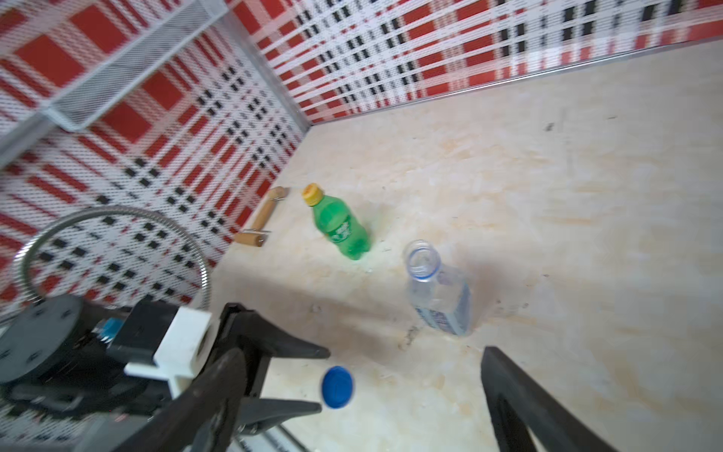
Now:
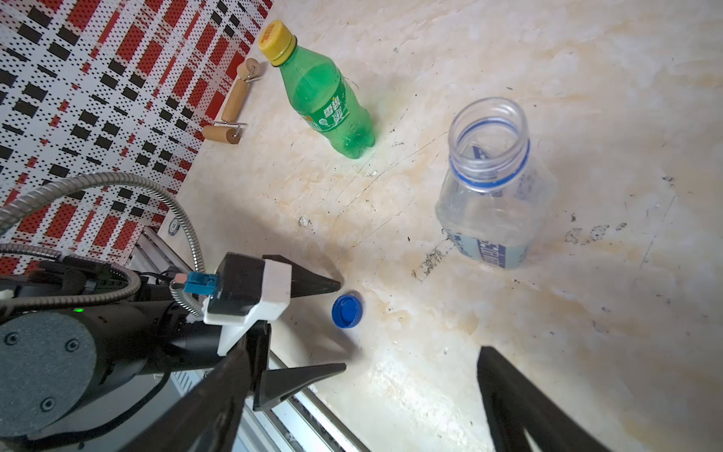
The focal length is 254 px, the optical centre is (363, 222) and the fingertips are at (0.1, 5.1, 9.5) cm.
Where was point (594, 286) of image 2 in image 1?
[514, 346]
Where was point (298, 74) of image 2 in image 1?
[321, 208]
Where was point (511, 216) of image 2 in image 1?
[440, 294]
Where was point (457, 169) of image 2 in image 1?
[409, 271]
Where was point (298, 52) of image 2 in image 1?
[324, 198]
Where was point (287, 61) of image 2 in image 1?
[317, 204]
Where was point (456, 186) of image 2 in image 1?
[411, 279]
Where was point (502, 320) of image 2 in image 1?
[461, 376]
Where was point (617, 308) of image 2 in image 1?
[530, 361]
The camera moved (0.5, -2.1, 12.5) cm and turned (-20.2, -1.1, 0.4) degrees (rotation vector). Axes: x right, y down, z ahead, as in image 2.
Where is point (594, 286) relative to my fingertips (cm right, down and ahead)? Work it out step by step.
Same point in image 1: (514, 346)
Lens distortion: small
Corrected for the turn = (514, 346) rotated by (20.2, 1.1, -0.4) degrees = (506, 248)
Parallax in x = 506 - 594 = -88 px
Pixels from centre = 506 - 363 = 143 px
Depth = (focal length · move right - pixels from centre · move ahead) / parallax = (254 · 0.5 - 143 · 12.5) / (-88) = (127 - 1787.5) / (-88) = -1660.5 / (-88) = 18.9 cm
Right of the camera ≈ 17.3 cm
Down from the camera ≈ 4.5 cm
Offset = (right, down, depth) - fingertips = (17.3, 4.5, 18.9) - (0.1, 5.1, 9.5) = (17.2, -0.6, 9.4) cm
Would closing now pinch that exact spot? no
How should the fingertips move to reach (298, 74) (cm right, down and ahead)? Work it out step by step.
Same point in image 1: (321, 208)
Lens distortion: small, but non-square pixels can throw off triangulation
Estimated depth ≈ 24.2 cm
Right of the camera ≈ -6.3 cm
Down from the camera ≈ -13.2 cm
Offset = (right, down, depth) - fingertips = (-6.3, -13.2, 24.2) - (0.1, 5.1, 9.5) = (-6.4, -18.3, 14.7) cm
Would closing now pinch that exact spot? no
